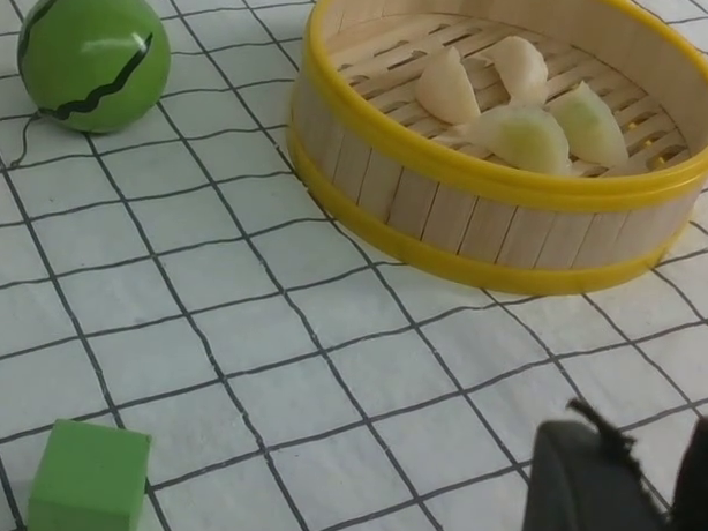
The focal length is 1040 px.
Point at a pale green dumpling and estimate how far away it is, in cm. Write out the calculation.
Position in the image: (517, 131)
Endpoints: (469, 126), (568, 146)
Span in the image = sqrt((568 - 469)^2 + (146 - 126)^2) = 101 px
Real span ≈ 5.0 cm
Depth = focal length * real span / span in the image = 1040 * 5.0 / 101 = 51.5 cm
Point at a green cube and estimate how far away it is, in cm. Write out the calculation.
Position in the image: (91, 468)
Endpoints: (33, 484), (142, 504)
Span in the image = sqrt((142 - 33)^2 + (504 - 484)^2) = 111 px
Real span ≈ 3.6 cm
Depth = focal length * real span / span in the image = 1040 * 3.6 / 111 = 33.7 cm
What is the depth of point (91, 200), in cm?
51.0
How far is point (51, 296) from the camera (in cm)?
45.6
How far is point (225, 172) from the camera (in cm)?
54.6
